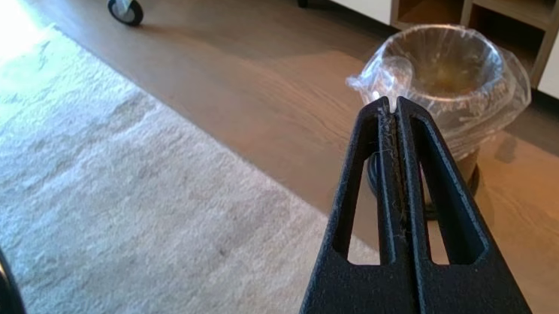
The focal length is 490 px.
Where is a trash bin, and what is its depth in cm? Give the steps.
Pixel: (447, 70)
Opposite edges: (389, 37), (500, 130)
Span in pixels = √((500 − 389)² + (130 − 37)²) = 145 px
True span ≈ 24.7 cm
Depth = focal length × true span ÷ span in pixels = 490 × 24.7 ÷ 145 = 83.5 cm
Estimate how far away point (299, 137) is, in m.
1.125
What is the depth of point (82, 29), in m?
1.418
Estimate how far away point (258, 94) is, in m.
1.227
